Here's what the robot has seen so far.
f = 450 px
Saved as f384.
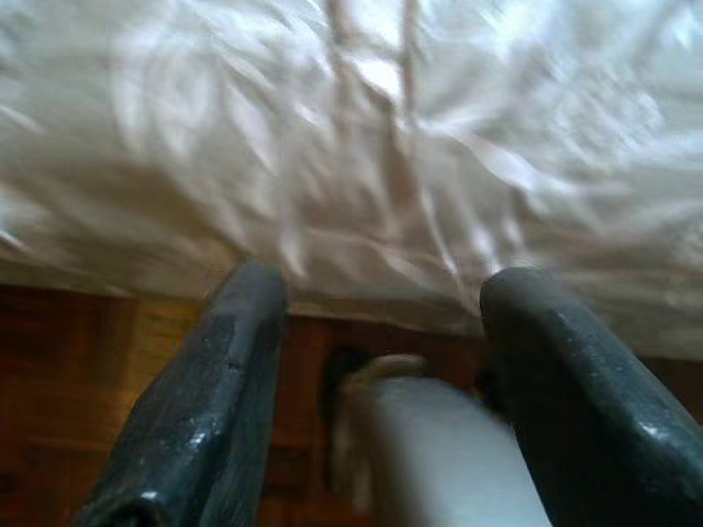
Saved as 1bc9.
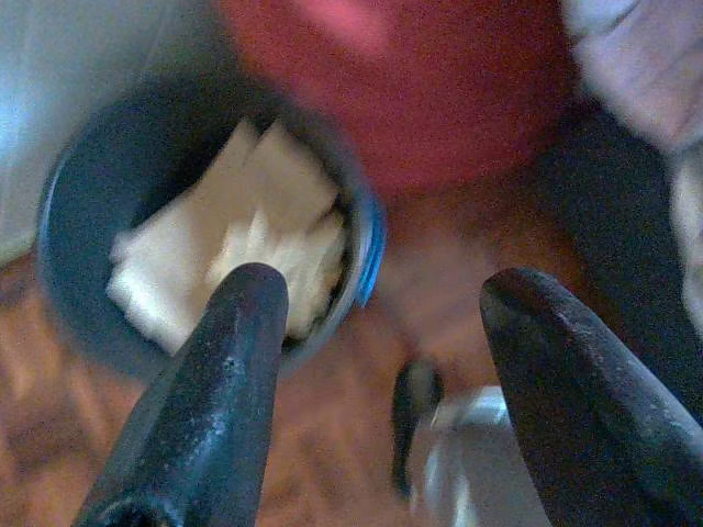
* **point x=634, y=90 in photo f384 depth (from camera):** 249 mm
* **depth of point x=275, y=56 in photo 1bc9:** 379 mm
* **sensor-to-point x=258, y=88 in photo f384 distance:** 235 mm
